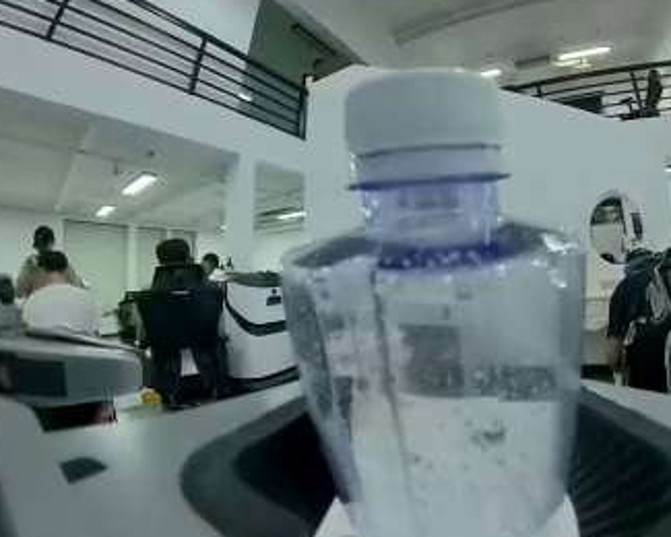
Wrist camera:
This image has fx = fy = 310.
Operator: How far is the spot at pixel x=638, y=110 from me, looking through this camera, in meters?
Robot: It's 2.60 m away.
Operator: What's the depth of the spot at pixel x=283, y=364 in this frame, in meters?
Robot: I'd estimate 2.89 m.
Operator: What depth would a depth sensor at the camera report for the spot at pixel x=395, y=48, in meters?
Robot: Roughly 5.94 m.
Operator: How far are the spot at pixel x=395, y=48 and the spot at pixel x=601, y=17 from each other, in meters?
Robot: Looks like 4.56 m.
